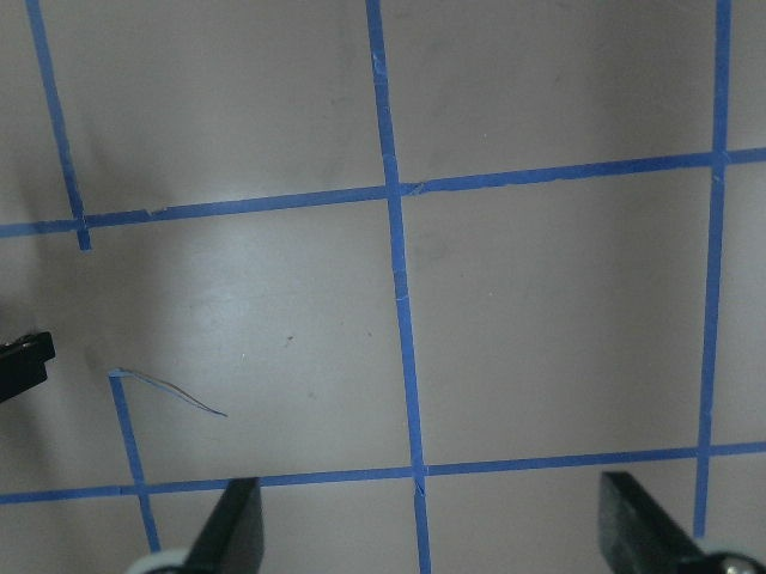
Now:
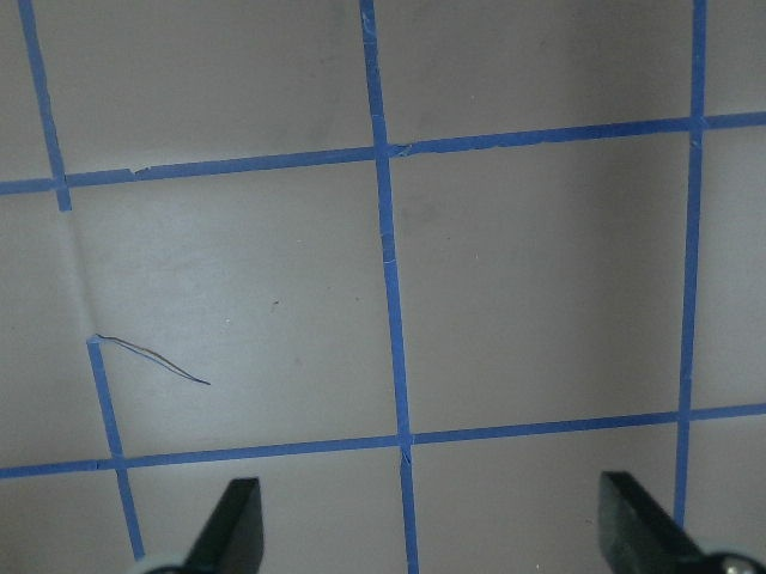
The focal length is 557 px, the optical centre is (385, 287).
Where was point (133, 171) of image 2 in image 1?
[150, 212]
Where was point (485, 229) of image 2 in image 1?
[498, 266]
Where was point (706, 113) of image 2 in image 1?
[729, 147]
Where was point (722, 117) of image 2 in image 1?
[745, 152]
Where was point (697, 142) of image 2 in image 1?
[719, 178]
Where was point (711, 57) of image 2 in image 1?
[734, 91]
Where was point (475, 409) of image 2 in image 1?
[489, 443]
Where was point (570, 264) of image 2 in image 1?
[585, 301]
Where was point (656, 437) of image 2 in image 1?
[674, 472]
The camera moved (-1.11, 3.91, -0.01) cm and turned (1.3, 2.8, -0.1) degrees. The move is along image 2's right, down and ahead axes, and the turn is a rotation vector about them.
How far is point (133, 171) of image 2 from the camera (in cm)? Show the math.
In image 1: (150, 212)
Lens distortion: small
Without the rotation = (150, 212) rotated by (-1.3, -2.8, 0.1) degrees = (118, 223)
Shift in y = 223 − 171 = 52 px
Pixels from centre = 223 − 287 = -64 px
Depth = (focal length × move down − pixels from centre × move ahead) / shift = (557 × 3.91 − (-64) × (-0.01)) / 52 = (2177.87 − 0.64) / 52 = 2177.23 / 52 = 41.9 cm
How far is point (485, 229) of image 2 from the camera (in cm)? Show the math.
In image 1: (498, 266)
Lens distortion: small
Without the rotation = (498, 266) rotated by (-1.3, -2.8, 0.1) degrees = (470, 279)
Shift in y = 279 − 229 = 50 px
Pixels from centre = 279 − 287 = -8 px
Depth = (focal length × move down − pixels from centre × move ahead) / shift = (557 × 3.91 − (-8) × (-0.01)) / 50 = (2177.87 − 0.08) / 50 = 2177.79 / 50 = 43.6 cm
